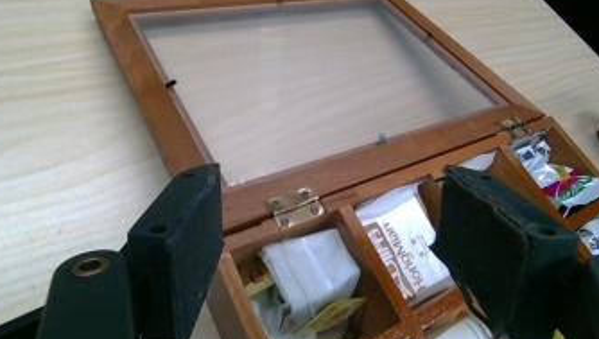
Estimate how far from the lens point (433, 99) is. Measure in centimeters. 33.1 centimeters
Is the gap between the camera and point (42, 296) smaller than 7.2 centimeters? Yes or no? no
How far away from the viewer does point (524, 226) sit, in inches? 2.8 inches
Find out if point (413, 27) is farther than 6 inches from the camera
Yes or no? yes
